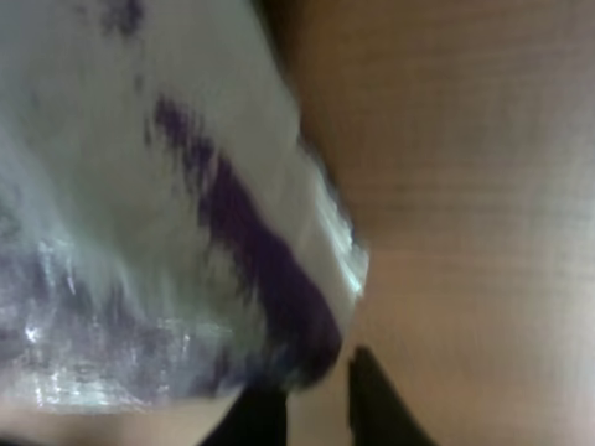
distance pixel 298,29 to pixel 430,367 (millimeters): 122
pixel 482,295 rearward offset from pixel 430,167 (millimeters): 21
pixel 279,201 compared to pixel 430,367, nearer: pixel 279,201
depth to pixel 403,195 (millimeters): 101
